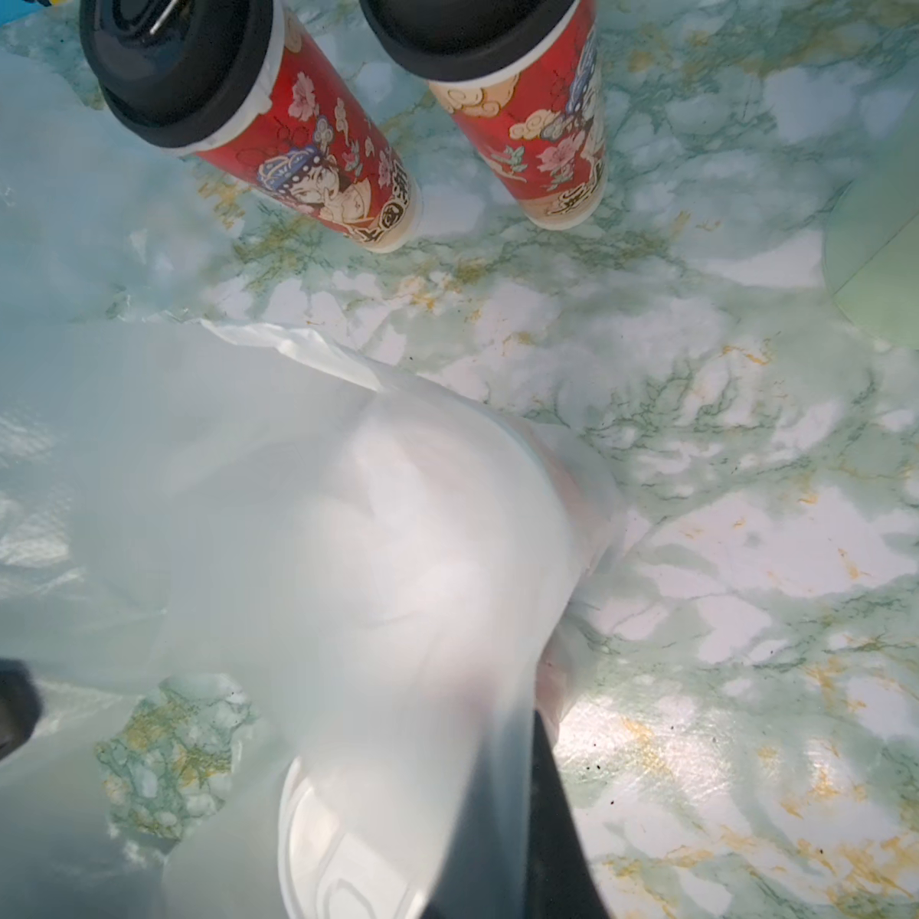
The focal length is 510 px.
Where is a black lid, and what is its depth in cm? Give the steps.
Location: (177, 55)
Opposite edges: (95, 73), (258, 73)
Apparent size = 258 − 95 = 163 px
Real size ≈ 6.7 cm
Depth = focal length × real size ÷ apparent size = 510 × 6.7 ÷ 163 = 21.0 cm
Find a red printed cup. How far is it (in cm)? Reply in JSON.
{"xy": [279, 125], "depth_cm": 23.6}
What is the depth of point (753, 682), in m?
0.293
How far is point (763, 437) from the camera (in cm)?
29.6
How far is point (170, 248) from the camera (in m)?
0.424
